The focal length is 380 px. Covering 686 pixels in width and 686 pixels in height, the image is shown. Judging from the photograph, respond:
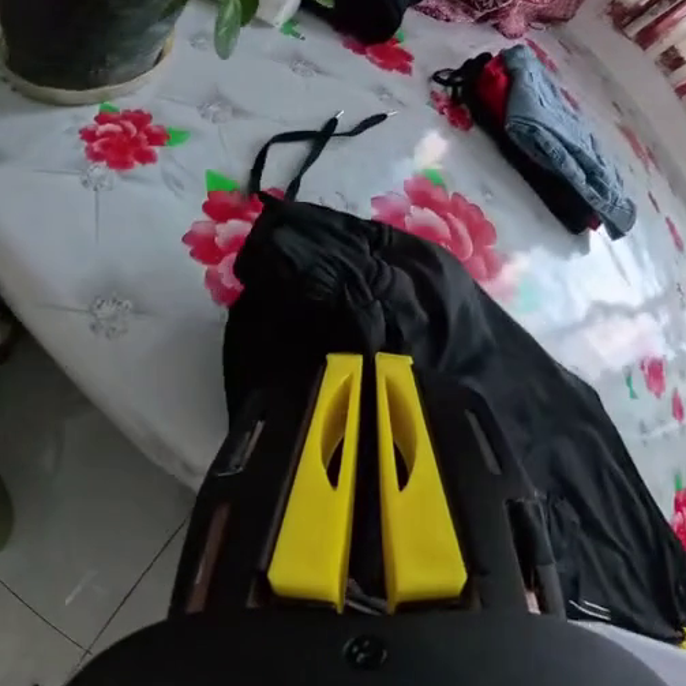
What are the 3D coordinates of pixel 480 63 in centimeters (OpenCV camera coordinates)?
(24.6, -52.6, 57.8)

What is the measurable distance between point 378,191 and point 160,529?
0.96 metres

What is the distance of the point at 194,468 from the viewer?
0.844 feet

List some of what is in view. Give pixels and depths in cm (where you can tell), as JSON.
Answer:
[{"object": "black pants", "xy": [535, 453]}, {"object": "white mattress", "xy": [56, 206], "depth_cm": 24.6}]

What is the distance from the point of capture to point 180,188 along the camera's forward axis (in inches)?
11.76

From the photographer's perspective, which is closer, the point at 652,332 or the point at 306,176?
the point at 306,176

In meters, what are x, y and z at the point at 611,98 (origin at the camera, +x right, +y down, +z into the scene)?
(1.079, -1.024, 1.146)

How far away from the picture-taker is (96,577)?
2.500 ft

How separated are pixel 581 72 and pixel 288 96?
4.550ft

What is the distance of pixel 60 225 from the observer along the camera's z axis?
245 millimetres

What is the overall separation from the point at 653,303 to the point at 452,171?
64.2 centimetres

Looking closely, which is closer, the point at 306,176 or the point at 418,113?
the point at 306,176

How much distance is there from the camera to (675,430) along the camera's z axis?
2.007 feet

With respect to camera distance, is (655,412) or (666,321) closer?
(655,412)

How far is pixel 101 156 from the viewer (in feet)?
0.89

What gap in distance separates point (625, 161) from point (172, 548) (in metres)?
1.76

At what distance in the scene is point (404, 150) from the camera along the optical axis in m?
0.43

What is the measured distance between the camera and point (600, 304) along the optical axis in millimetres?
561
